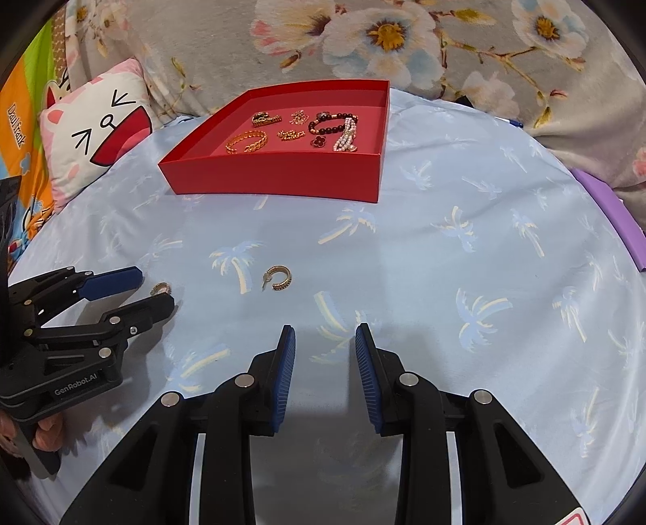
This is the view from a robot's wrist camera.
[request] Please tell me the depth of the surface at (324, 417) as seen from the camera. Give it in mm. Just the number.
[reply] 108
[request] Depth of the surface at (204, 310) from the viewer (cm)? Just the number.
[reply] 15.2
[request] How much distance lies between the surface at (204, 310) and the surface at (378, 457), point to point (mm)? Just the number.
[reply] 136
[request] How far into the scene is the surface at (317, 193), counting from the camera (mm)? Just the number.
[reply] 214
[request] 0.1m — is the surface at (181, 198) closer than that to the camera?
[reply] no
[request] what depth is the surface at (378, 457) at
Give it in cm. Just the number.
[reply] 9.2
